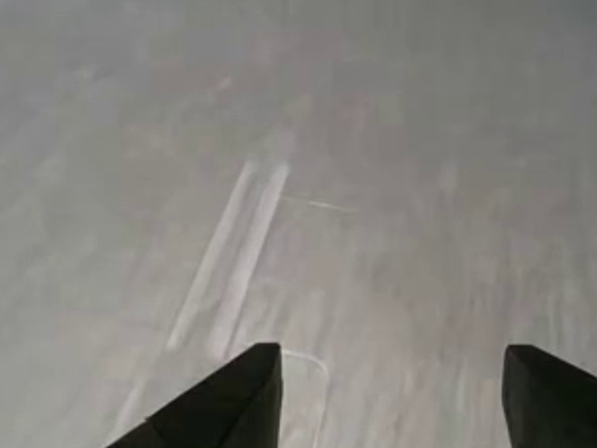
Query: Distance between the spot at 324,266 and the spot at 415,347 please
Measure in centimetres. Tell me briefly.
Result: That's roughly 5.3 cm.
Query: In the actual world, the spot at 74,349 is how far from the spot at 294,2 (centimetres)? Tell me briefly.
Result: That's roughly 31.1 cm.
Query: When you look at this photo, can you tell me which of the two, the spot at 324,266 or the spot at 294,2, is positioned farther away from the camera that took it? Tell me briefly.
Result: That's the spot at 294,2.
